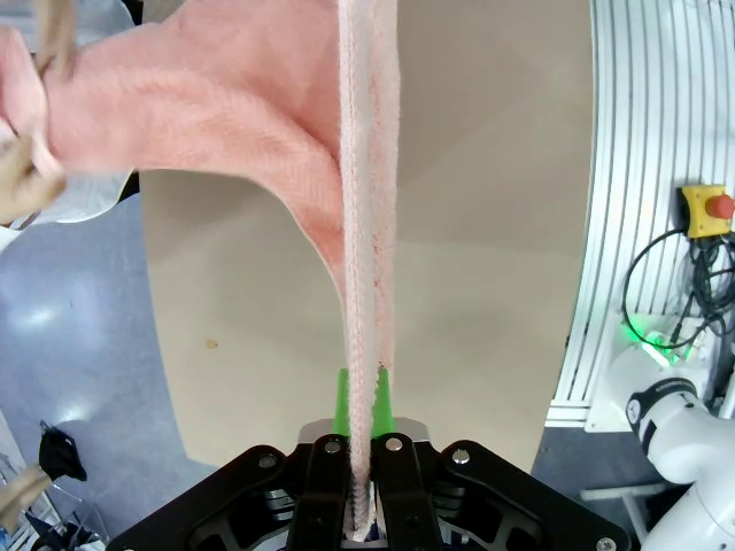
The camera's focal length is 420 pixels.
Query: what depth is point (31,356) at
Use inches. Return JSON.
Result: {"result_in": 75.6}
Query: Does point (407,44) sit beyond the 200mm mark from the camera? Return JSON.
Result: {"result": true}
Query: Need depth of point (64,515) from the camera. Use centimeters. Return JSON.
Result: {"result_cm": 244.7}
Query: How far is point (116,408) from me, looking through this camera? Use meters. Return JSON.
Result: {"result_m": 1.879}
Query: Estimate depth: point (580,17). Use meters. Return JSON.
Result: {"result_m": 0.372}
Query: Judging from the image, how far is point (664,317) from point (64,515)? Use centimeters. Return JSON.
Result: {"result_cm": 408.7}
